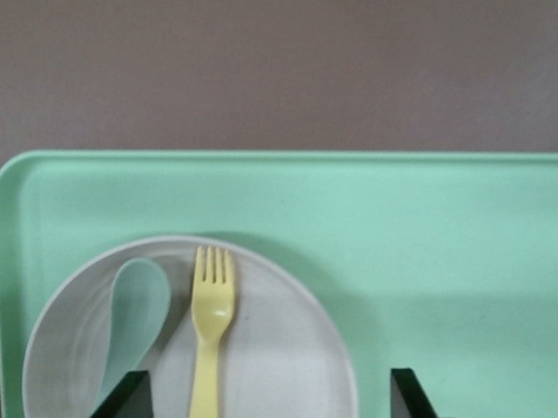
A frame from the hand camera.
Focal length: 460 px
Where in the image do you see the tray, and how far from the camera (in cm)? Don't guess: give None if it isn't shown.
488,271, 26.3 cm
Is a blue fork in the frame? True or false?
False
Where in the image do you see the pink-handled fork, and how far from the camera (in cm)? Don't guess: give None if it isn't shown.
None
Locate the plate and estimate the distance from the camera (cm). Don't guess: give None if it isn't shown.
287,400, 28.5 cm
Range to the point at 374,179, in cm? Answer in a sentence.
The camera is separated from the point at 374,179 by 26.8 cm.
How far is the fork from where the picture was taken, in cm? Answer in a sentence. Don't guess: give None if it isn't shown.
The z-distance from the camera to the fork is 28.0 cm.
